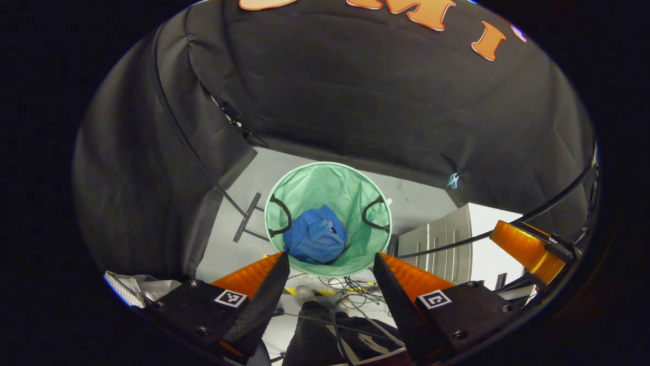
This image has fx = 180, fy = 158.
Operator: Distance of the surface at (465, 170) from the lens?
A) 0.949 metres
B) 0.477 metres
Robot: A
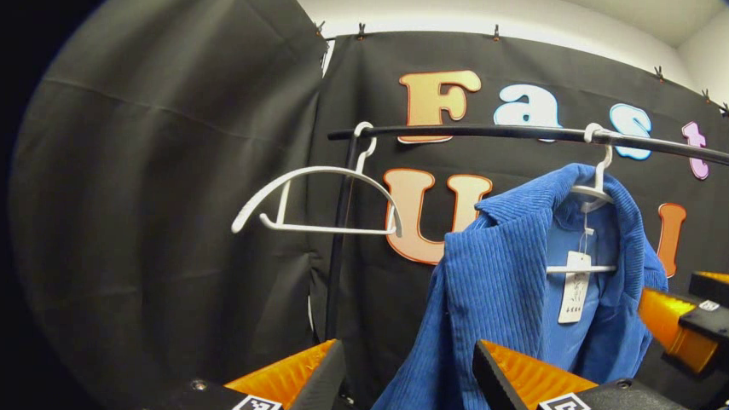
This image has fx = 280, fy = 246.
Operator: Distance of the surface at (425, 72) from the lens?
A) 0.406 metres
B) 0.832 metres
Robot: B
